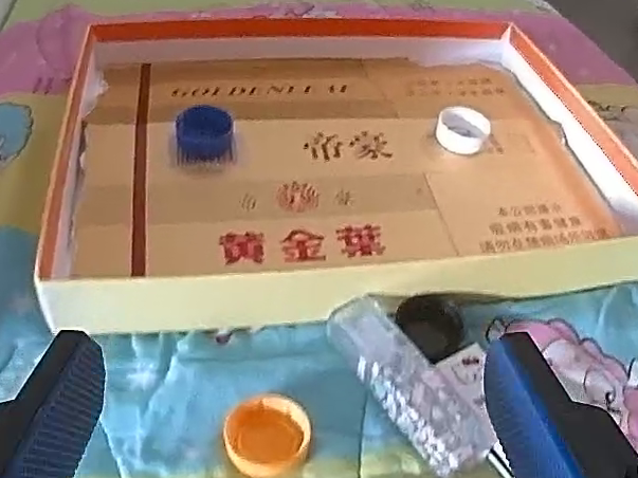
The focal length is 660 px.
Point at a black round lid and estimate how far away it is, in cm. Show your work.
Location: (431, 319)
Endpoints: (410, 297), (457, 352)
Span in the image = √((457 - 410)² + (352 - 297)²) = 72 px
Actual span ≈ 3.0 cm
Distance from the camera = focal length × actual span / span in the image = 660 × 3.0 / 72 = 27.5 cm
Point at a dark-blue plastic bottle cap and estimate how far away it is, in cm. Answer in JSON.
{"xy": [203, 132], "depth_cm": 34.9}
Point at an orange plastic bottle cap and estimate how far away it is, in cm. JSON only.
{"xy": [267, 434], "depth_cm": 22.4}
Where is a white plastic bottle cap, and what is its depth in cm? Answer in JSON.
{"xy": [462, 129], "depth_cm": 38.3}
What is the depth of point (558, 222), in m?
0.333
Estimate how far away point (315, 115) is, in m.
0.390
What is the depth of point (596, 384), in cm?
25.1
